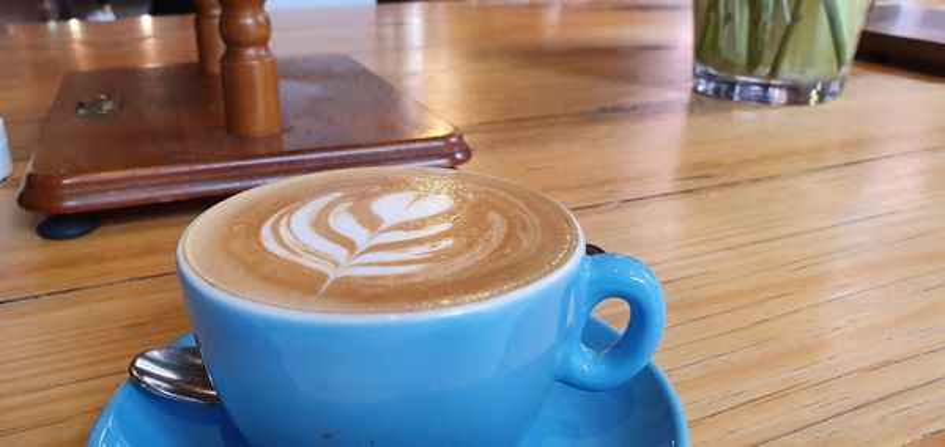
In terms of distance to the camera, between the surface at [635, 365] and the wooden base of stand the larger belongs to the wooden base of stand.
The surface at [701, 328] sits 39.4 centimeters from the camera.
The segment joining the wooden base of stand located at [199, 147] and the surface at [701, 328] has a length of 21.1 centimeters.
